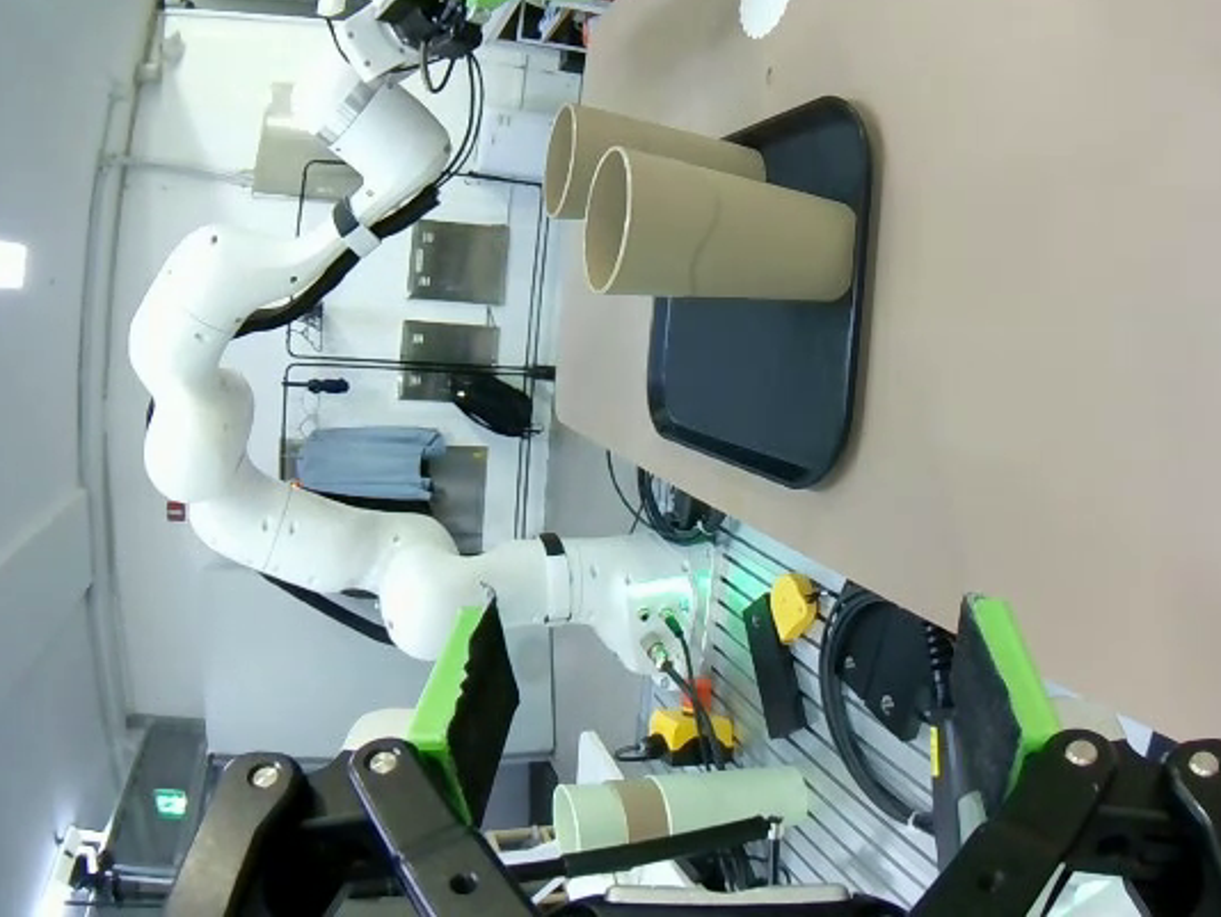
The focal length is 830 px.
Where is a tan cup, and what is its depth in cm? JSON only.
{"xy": [673, 229], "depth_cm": 44.4}
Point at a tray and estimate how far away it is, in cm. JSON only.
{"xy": [748, 378], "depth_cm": 63.8}
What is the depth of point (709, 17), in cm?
75.3
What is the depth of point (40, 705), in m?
2.524
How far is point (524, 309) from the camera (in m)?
4.371
